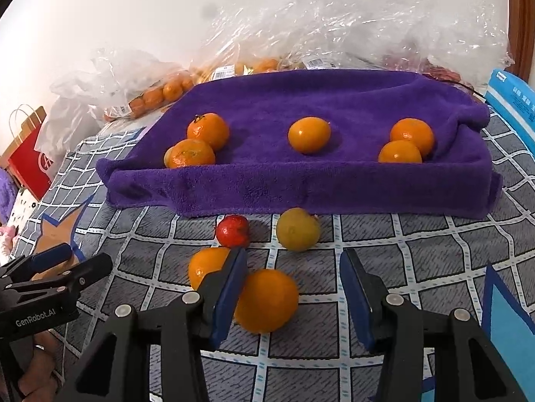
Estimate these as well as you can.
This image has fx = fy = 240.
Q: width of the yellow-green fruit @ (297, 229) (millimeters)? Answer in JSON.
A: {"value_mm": 28}
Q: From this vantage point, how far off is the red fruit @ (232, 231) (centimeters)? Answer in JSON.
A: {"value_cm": 14.4}
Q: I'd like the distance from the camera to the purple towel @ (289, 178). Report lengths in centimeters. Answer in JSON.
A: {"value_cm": 15.2}
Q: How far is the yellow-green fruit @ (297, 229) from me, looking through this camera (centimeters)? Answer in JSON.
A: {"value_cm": 13.9}
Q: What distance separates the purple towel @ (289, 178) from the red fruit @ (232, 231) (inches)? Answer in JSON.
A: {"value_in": 1.9}
